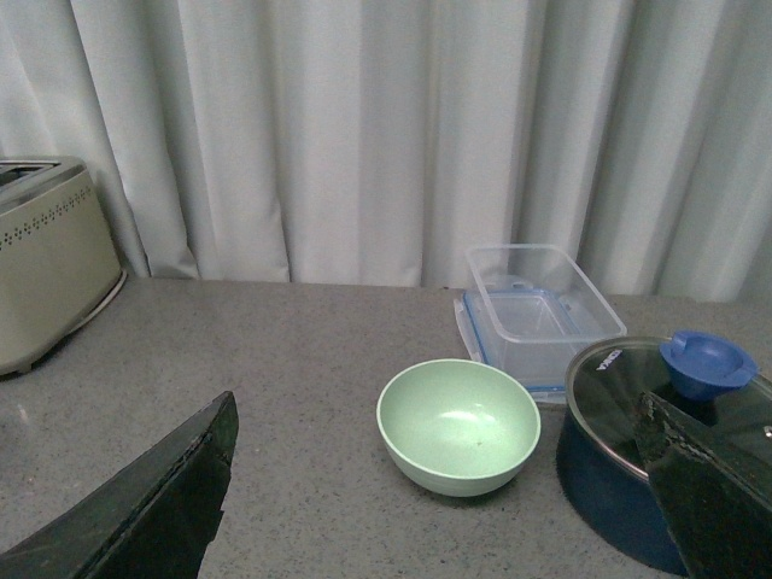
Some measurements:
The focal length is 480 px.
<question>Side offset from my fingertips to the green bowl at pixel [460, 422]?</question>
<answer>right 5.9 centimetres</answer>
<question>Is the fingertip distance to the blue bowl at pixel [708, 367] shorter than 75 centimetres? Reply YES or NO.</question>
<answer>YES</answer>
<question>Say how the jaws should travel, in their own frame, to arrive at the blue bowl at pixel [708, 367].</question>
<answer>right 21.1 centimetres, down 13.5 centimetres, forward 18.2 centimetres</answer>
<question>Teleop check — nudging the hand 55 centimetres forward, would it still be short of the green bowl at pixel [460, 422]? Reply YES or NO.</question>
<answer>NO</answer>
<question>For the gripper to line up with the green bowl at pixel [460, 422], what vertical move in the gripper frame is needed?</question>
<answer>down 25.4 centimetres</answer>
